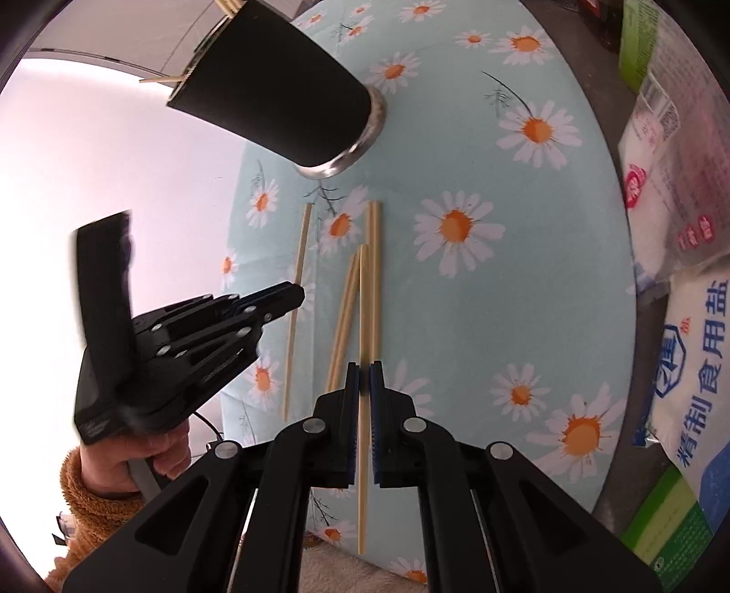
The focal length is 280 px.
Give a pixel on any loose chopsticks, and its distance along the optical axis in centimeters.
x=374, y=274, 20.8 cm
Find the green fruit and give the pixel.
not visible
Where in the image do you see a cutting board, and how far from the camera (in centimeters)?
no cutting board visible
